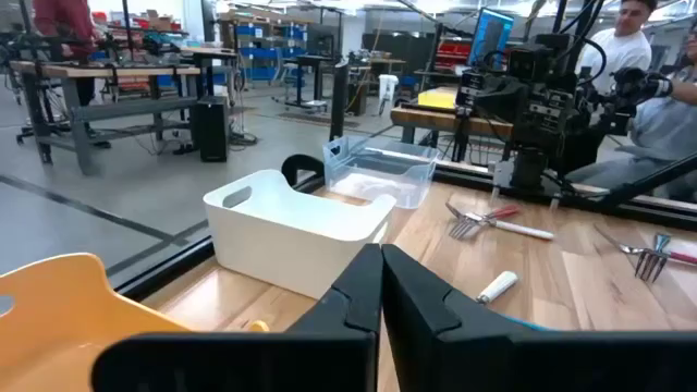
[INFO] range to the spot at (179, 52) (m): 3.60
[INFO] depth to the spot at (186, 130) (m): 4.16
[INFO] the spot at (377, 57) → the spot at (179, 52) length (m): 2.71
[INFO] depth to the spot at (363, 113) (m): 5.37
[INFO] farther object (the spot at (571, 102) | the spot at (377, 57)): spot at (377, 57)
